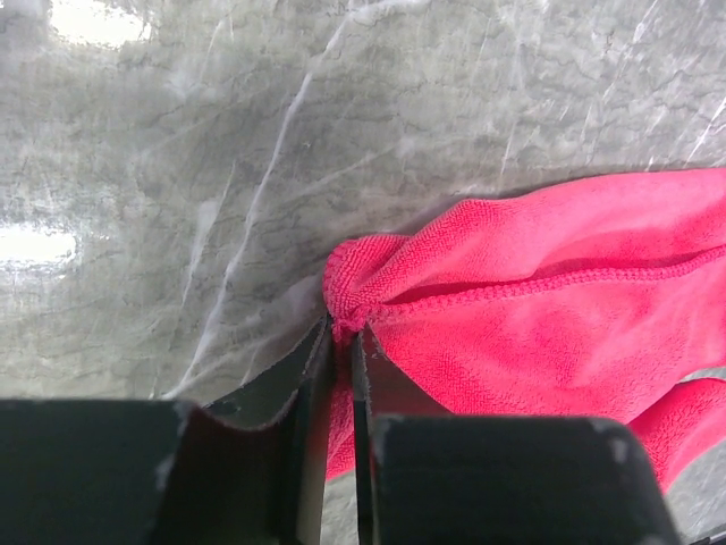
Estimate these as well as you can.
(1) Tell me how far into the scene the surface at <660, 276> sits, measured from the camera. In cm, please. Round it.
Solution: 21 cm
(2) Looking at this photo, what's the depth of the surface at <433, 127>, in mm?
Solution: 160 mm
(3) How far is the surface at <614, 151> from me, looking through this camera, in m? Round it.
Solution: 0.20 m
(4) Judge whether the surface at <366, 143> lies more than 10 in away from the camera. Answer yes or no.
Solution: No
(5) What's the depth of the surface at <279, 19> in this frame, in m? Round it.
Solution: 0.13 m
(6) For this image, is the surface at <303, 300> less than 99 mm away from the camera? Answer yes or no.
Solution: No
